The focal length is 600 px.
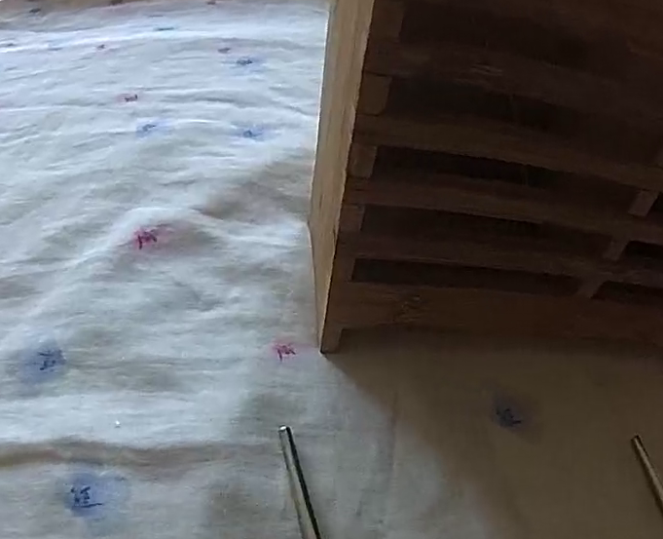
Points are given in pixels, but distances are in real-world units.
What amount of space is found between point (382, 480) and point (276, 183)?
0.11m

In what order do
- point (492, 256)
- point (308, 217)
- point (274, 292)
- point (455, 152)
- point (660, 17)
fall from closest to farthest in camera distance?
point (660, 17) < point (455, 152) < point (492, 256) < point (274, 292) < point (308, 217)

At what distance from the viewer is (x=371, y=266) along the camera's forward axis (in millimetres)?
144

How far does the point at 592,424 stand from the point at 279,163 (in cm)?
13.7

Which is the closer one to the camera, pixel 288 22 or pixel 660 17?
pixel 660 17

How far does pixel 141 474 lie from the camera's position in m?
0.13

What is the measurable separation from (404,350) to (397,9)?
0.313ft

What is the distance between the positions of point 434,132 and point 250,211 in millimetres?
93

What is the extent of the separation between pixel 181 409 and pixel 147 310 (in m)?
0.03

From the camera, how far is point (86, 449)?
130mm

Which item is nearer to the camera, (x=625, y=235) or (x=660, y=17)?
(x=660, y=17)

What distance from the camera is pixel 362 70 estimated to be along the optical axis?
4.16 inches

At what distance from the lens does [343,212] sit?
0.13 metres

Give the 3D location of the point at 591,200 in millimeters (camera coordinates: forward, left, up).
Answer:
(129, -58, 18)

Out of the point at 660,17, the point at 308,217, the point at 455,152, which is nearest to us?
the point at 660,17

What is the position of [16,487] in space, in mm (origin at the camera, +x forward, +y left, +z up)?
(120, 75, -47)

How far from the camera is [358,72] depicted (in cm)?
10.9

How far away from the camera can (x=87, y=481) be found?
0.408 feet

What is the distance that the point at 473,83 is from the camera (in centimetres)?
10.8

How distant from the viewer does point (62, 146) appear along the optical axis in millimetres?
214

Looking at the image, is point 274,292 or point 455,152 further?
point 274,292

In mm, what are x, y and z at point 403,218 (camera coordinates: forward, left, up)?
(132, -16, 11)

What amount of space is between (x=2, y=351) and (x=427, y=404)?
0.382 feet
